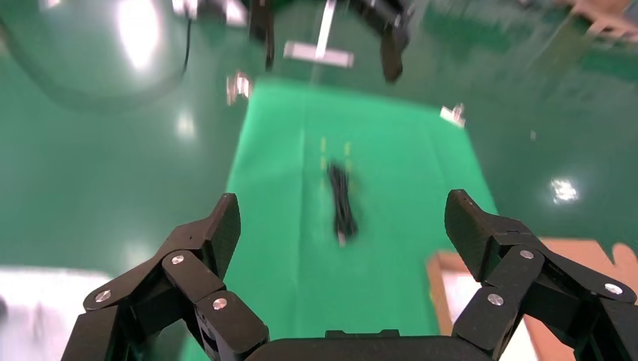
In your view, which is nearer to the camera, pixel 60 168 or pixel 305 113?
pixel 60 168

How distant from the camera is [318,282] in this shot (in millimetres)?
544

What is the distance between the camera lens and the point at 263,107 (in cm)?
75.5

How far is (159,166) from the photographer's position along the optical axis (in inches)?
23.60

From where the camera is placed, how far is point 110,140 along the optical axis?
0.607 m

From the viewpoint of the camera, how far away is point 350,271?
57.0 cm

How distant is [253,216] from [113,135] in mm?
311

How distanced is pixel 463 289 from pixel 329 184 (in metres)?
0.315

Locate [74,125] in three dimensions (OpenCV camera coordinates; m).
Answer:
(-0.459, -0.109, 0.606)

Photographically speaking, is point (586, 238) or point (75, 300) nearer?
point (75, 300)

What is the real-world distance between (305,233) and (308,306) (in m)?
0.129

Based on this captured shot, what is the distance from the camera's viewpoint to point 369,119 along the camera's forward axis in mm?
820

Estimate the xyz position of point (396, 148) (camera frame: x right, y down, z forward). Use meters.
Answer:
(0.181, -0.085, 0.784)

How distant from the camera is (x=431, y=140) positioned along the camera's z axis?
0.836m

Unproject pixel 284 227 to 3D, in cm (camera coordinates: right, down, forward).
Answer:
(-6.6, 7.8, 58.8)

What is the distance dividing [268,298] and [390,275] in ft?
0.711

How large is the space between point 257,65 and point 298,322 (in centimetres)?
63.0

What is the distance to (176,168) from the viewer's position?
605 millimetres

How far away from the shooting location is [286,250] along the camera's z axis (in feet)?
1.849

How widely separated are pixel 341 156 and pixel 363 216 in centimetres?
15.5
